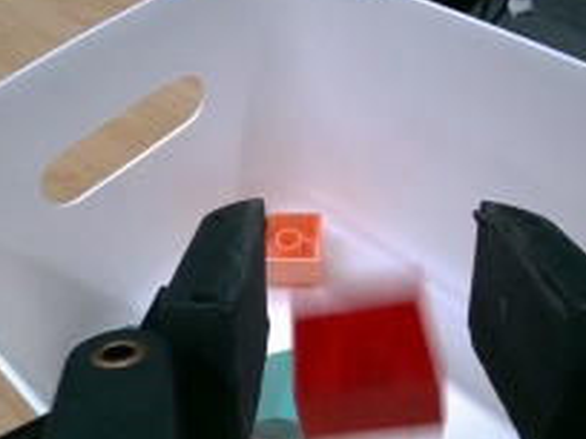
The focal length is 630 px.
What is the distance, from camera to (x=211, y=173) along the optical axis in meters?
0.313

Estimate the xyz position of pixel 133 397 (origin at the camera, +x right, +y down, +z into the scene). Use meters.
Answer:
(-0.016, 0.018, 0.065)

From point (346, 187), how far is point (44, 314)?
6.08 inches

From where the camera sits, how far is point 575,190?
22.5cm

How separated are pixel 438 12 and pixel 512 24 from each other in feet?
5.074

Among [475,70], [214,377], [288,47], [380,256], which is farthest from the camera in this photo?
[380,256]

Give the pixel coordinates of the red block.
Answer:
(366,365)

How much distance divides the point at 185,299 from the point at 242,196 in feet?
0.853

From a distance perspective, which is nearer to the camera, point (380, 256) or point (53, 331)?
point (53, 331)

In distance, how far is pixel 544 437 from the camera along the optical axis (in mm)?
74

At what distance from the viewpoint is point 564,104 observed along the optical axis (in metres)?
0.210

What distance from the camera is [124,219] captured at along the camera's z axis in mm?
282

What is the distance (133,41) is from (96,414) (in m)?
0.205

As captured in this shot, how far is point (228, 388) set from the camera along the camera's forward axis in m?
0.078

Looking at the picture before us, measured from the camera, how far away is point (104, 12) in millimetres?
514

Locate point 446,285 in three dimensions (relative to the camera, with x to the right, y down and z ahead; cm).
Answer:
(7.7, 3.3, 30.9)

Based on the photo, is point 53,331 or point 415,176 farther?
point 415,176

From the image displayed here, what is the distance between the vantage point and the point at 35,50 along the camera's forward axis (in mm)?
487
